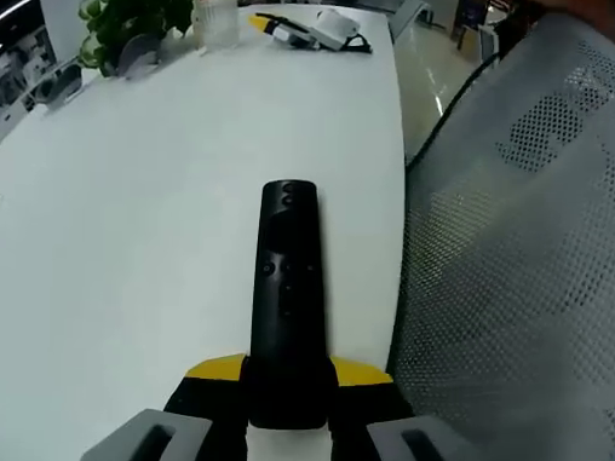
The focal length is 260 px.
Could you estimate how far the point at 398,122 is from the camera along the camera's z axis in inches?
9.72

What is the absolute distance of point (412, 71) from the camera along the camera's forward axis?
7.069 feet

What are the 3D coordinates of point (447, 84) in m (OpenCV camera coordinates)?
(1.553, -1.575, 2.145)

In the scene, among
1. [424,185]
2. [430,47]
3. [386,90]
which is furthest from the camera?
[430,47]

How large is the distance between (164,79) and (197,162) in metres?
0.27

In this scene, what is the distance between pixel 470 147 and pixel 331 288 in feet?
0.44

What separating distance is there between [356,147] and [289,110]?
0.282ft

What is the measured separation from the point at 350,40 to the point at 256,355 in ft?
1.60

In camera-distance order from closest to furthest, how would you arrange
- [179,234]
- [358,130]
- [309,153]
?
[179,234], [309,153], [358,130]

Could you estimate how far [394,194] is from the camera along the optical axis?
7.32 inches

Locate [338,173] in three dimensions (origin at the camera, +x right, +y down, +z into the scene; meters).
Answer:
(0.024, -0.044, 0.195)

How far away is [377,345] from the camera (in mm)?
125

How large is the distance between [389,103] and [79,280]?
35.9 cm

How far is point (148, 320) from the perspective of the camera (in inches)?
4.88

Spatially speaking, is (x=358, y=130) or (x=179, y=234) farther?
(x=358, y=130)

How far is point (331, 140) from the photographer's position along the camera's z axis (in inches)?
8.61

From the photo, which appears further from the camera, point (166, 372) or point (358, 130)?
point (358, 130)

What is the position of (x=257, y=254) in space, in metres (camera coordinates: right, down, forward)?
(-0.026, 0.013, 0.131)

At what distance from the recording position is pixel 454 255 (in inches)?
5.29

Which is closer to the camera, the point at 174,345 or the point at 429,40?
the point at 174,345

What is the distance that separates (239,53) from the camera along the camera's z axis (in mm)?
373

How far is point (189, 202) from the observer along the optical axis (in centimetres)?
17.4

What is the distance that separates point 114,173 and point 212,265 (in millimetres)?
158
